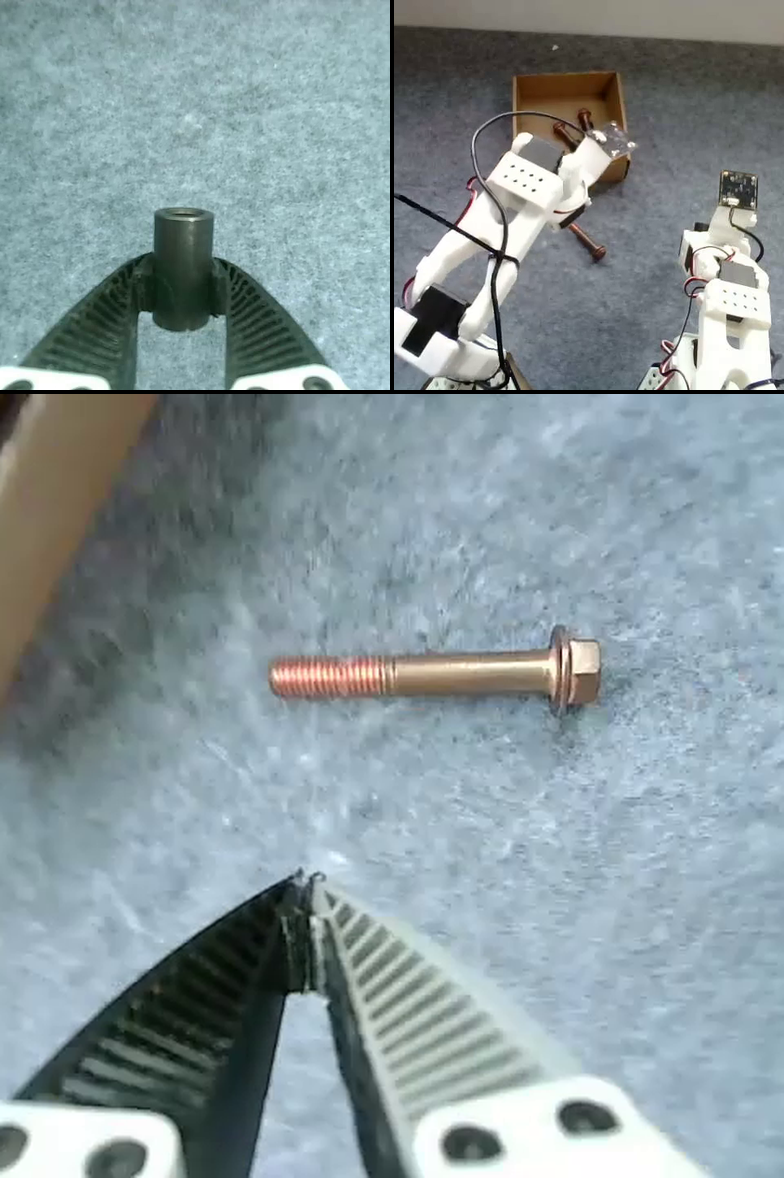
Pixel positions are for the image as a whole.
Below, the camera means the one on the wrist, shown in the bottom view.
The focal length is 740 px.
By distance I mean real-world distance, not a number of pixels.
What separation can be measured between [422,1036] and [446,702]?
0.103m

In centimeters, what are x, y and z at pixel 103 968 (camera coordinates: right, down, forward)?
(-8.4, 5.3, 21.0)

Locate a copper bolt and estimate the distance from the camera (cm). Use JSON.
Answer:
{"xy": [438, 673], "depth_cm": 17.2}

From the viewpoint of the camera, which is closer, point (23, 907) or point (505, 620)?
point (505, 620)

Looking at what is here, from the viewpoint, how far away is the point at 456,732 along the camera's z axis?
18.4cm

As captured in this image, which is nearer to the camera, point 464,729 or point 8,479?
point 8,479

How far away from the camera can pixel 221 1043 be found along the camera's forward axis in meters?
0.091

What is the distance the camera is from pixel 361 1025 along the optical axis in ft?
0.315

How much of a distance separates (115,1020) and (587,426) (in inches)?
5.70

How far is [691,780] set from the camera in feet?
0.621

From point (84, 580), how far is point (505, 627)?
0.325 feet

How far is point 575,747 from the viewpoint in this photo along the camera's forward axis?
0.608 ft

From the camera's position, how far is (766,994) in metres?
0.213

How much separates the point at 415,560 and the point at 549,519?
3.0 cm

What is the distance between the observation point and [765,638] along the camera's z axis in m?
0.176

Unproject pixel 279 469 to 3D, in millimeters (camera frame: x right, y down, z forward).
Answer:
(-24, -69, 160)

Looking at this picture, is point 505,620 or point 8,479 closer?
point 8,479

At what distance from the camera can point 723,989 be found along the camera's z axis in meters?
0.213
